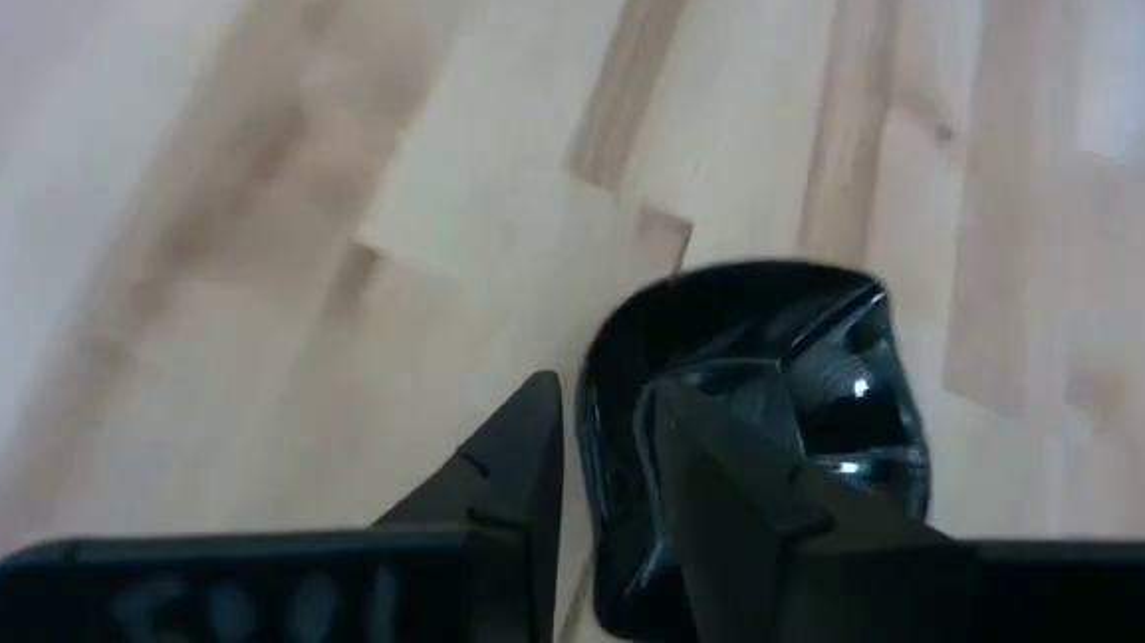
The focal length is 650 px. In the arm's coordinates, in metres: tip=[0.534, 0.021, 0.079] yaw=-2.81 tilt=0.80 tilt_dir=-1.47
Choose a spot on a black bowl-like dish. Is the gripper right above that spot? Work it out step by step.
Black bowl-like dish: pixel (766, 332)
Where the gripper would land: (547, 460)
Gap right in the picture ≈ 0.044 m
Gap up in the picture ≈ 0.025 m
Picture right, in the arm's axes = (cos(yaw), sin(yaw)) = (cos(-2.81), sin(-2.81)) = (-0.946, -0.326)
Picture up, in the arm's axes = (-sin(yaw), cos(yaw)) = (0.326, -0.946)
Move = gap right × picture right + gap up × picture up = 0.044 × (-0.946, -0.326) + 0.025 × (0.326, -0.946) = (-0.033, -0.038) m
Target = tip + move = (0.534, 0.021) + (-0.033, -0.038) = (0.501, -0.017) m
Length of the move = √((-0.033)² + (-0.038)²) = 0.050 m
Lined up (within 0.02 m)? 0.050 ≥ 0.02, so no
